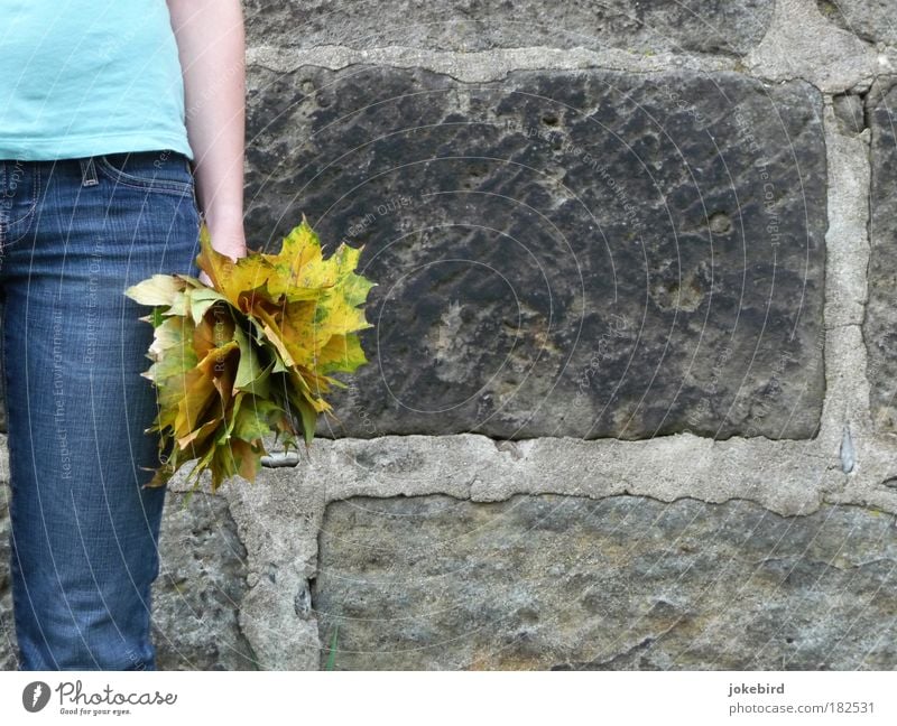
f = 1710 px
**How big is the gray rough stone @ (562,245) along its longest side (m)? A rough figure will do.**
0.93 m

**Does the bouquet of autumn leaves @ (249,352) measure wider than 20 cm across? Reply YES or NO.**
YES

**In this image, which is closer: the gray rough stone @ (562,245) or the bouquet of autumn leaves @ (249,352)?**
The bouquet of autumn leaves

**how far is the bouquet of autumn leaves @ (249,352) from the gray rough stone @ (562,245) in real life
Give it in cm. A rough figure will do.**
69 cm

